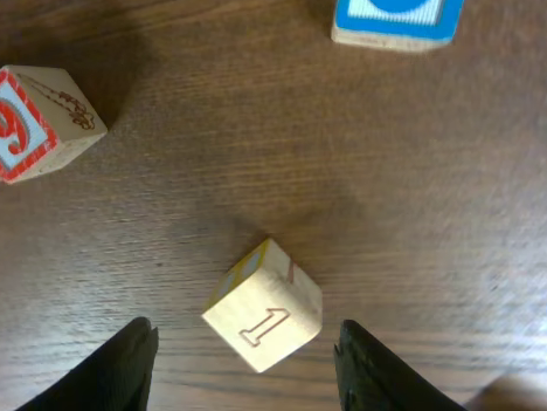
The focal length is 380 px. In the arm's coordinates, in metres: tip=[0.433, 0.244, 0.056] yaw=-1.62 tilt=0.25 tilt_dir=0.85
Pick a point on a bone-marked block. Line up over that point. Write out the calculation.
Bone-marked block: at (263, 309)
Where the gripper would land: (263, 277)
Gap right in the picture ≈ 0.001 m
Gap up in the picture ≈ -0.012 m
Picture right, in the arm's axes = (cos(yaw), sin(yaw)) = (cos(-1.62), sin(-1.62)) = (-0.049, -0.999)
Picture up, in the arm's axes = (-sin(yaw), cos(yaw)) = (0.999, -0.049)
Move = gap right * picture right + gap up * picture up = 0.001 * (-0.049, -0.999) + (-0.012) * (0.999, -0.049) = (-0.012, 0.000) m
Goal = tip + move = (0.433, 0.244) + (-0.012, 0.000) = (0.421, 0.244) m
Distance to move = sqrt((-0.012)^2 + 0.000^2) = 0.012 m
Lined up before the move (within 0.02 m)? 0.012 < 0.02, so yes
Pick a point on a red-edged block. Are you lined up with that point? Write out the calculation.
Red-edged block: at (11, 134)
Where the gripper would land: (263, 277)
Gap right in the picture ≈ -0.087 m
Gap up in the picture ≈ 0.045 m
Picture right, in the arm's axes = (cos(yaw), sin(yaw)) = (cos(-1.62), sin(-1.62)) = (-0.049, -0.999)
Picture up, in the arm's axes = (-sin(yaw), cos(yaw)) = (0.999, -0.049)
Move = gap right * picture right + gap up * picture up = -0.087 * (-0.049, -0.999) + 0.045 * (0.999, -0.049) = (0.049, 0.085) m
Goal = tip + move = (0.433, 0.244) + (0.049, 0.085) = (0.482, 0.329) m
Distance to move = sqrt(0.049^2 + 0.085^2) = 0.098 m
Lined up (within 0.02 m)? 0.098 >= 0.02, so no
